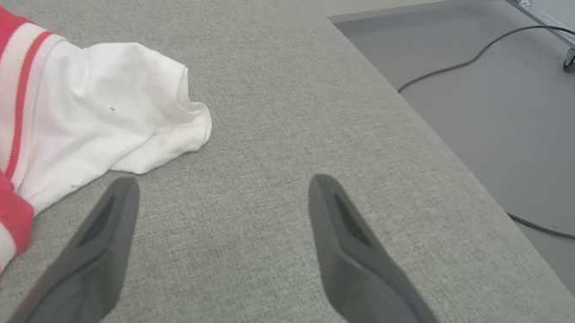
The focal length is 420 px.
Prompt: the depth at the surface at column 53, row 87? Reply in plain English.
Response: From the viewpoint of this photo, the surface at column 53, row 87 is 164 mm away.

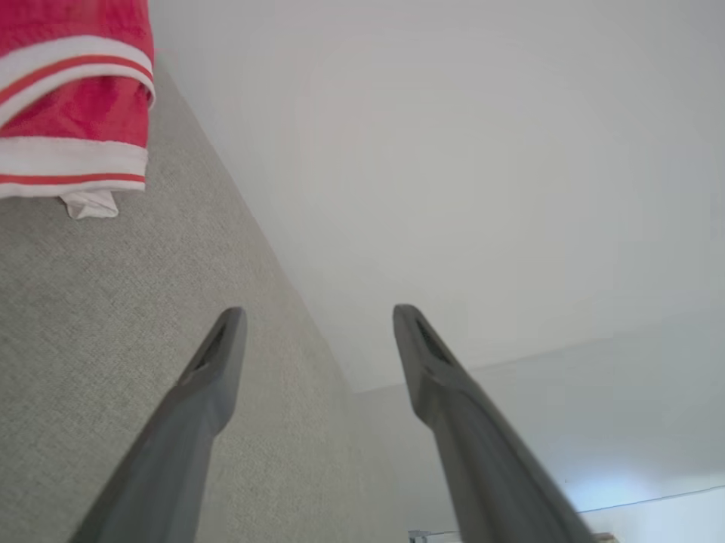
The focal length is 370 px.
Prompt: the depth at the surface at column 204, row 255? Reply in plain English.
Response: From the viewpoint of this photo, the surface at column 204, row 255 is 285 mm away.

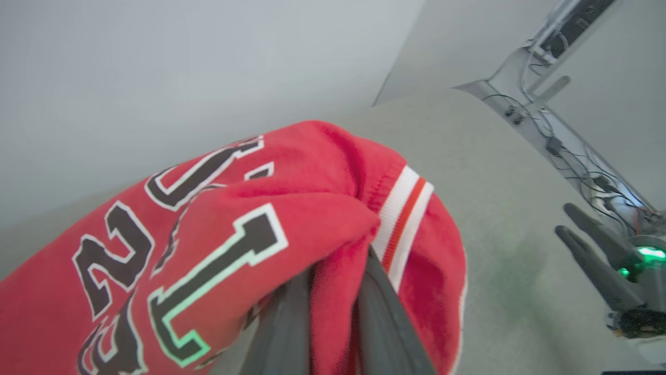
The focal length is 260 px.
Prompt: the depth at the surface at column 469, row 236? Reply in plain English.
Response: From the viewpoint of this photo, the surface at column 469, row 236 is 385 mm away.

